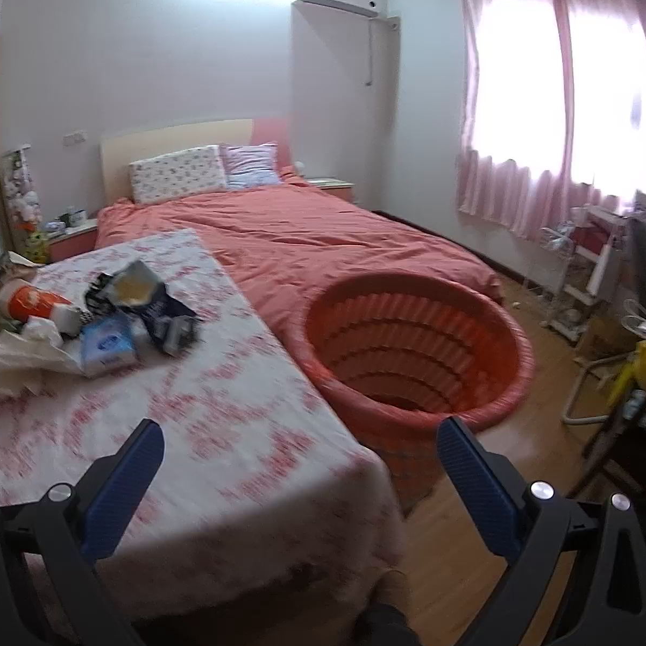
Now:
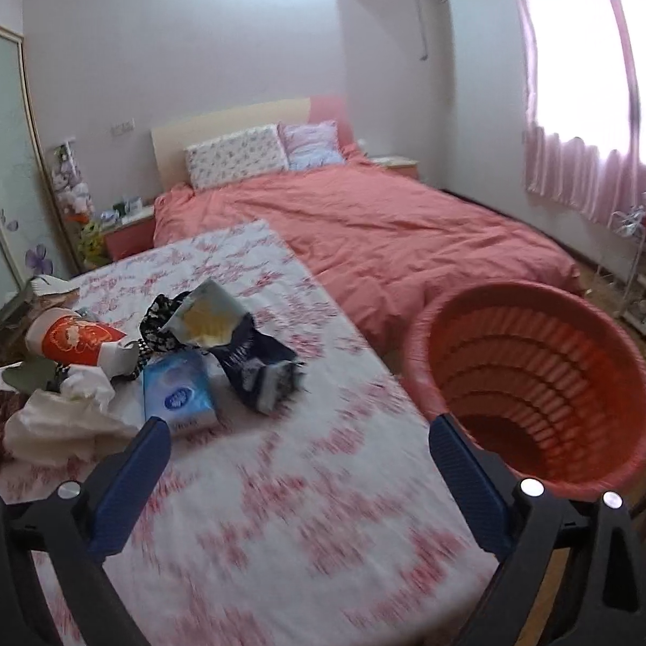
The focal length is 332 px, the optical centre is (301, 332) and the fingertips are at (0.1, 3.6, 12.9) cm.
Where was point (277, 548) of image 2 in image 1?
[169, 441]
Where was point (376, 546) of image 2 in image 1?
[244, 439]
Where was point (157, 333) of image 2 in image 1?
[96, 299]
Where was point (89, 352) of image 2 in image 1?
[45, 310]
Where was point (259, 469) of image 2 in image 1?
[162, 390]
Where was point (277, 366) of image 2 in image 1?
[180, 318]
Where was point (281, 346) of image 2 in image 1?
[186, 308]
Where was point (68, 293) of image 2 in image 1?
[31, 268]
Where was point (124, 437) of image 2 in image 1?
[67, 371]
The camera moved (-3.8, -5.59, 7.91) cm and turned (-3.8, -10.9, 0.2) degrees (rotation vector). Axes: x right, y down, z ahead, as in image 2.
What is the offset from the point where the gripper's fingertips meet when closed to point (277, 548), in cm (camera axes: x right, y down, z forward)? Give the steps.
Match in image 1: (169, 441)
Lens distortion: too large to triangulate
Depth ≈ 15.3 cm
Right of the camera ≈ -1.3 cm
Down from the camera ≈ 11.8 cm
From the fingertips = (right, down, depth) − fingertips = (-1.3, 11.8, 15.3) − (0.1, 3.6, 12.9) = (-1.4, 8.2, 2.4) cm
Is that point where the fingertips would close? no
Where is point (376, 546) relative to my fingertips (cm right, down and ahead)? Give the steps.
Match in image 1: (244, 439)
Lens distortion: too large to triangulate
Depth ≈ 14.8 cm
Right of the camera ≈ 4.1 cm
Down from the camera ≈ 11.5 cm
From the fingertips = (right, down, depth) − fingertips = (4.1, 11.5, 14.8) − (0.1, 3.6, 12.9) = (4.0, 7.9, 1.9) cm
Is that point where the fingertips would close? no
